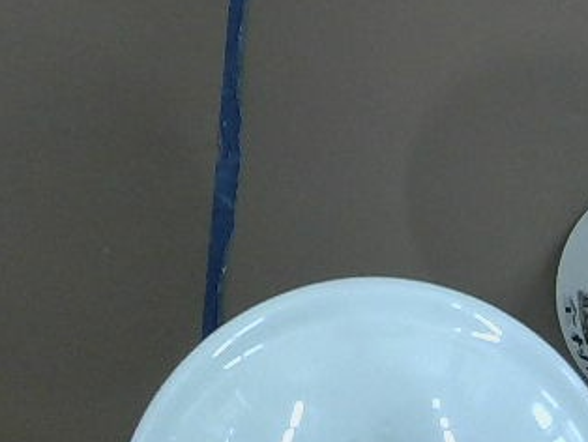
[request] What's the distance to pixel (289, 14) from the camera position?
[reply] Approx. 13.8 in.
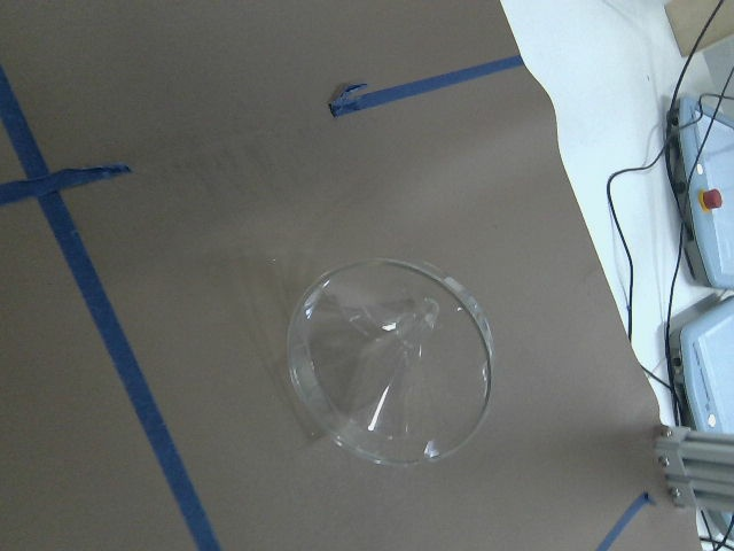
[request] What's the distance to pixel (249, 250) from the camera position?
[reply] Approx. 11.9 in.
